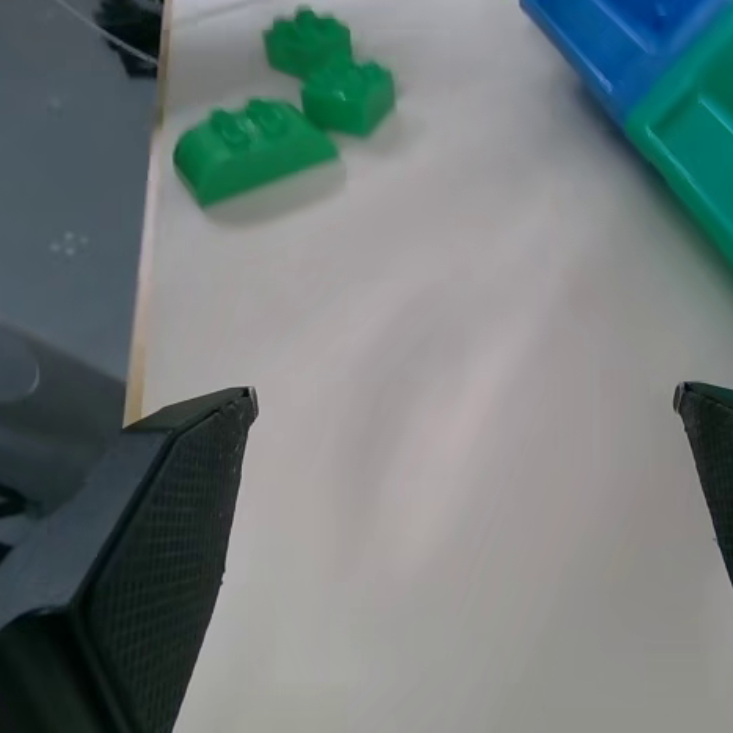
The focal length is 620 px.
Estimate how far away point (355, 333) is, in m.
0.210
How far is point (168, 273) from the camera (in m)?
0.226
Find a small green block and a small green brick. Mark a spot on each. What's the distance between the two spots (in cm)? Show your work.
Small green block: at (237, 151), depth: about 24.0 cm
Small green brick: at (349, 96), depth: about 26.7 cm
Offset across the image: about 5.1 cm
Depth offset = 26.7 - 24.0 = 2.7 cm
Distance = sqrt(offset across the image^2 + depth offset^2) = sqrt(5.1^2 + 2.7^2) = 5.8 cm
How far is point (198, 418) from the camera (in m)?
0.082
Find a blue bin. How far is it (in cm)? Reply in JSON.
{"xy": [622, 30], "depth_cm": 24.6}
